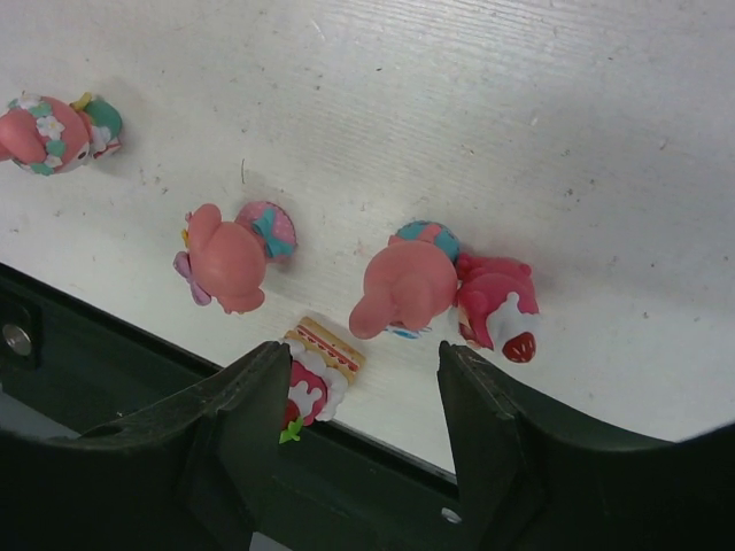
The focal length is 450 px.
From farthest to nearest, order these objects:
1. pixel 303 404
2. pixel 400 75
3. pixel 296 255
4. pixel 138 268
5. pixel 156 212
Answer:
pixel 138 268 → pixel 156 212 → pixel 296 255 → pixel 303 404 → pixel 400 75

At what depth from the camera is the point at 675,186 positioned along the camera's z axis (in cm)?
19.1

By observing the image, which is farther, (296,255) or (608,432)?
(296,255)

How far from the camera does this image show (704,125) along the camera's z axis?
0.180 m

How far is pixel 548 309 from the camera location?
8.97 inches

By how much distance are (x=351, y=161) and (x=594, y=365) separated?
0.535 feet

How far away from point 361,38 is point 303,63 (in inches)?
1.25

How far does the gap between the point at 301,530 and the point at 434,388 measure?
0.186 m

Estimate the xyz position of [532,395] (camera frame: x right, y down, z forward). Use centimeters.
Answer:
(3.4, 2.5, 9.3)

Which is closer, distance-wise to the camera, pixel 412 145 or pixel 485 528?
pixel 485 528

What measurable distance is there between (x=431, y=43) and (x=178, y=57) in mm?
137

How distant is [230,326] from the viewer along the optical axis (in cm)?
30.0

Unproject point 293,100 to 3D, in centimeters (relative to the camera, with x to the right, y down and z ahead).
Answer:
(-3.7, -8.9, 23.1)

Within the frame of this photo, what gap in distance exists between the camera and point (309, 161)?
240 mm

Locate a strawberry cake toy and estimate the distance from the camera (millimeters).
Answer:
(312, 372), 248 millimeters

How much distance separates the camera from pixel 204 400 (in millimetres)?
89

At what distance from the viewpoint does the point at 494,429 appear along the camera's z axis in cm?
8.7

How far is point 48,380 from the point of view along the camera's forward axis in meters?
0.390
